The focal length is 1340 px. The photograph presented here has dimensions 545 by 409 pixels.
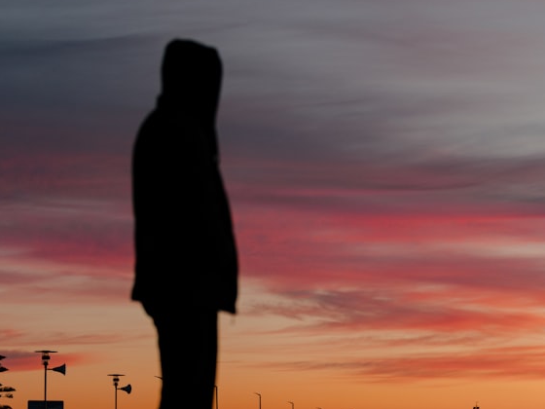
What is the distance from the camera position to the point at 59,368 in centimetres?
5501

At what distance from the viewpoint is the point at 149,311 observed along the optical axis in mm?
3849

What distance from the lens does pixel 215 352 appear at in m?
3.79

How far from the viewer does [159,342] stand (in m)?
3.81

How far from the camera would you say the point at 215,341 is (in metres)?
3.80

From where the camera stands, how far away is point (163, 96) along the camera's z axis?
13.5 ft
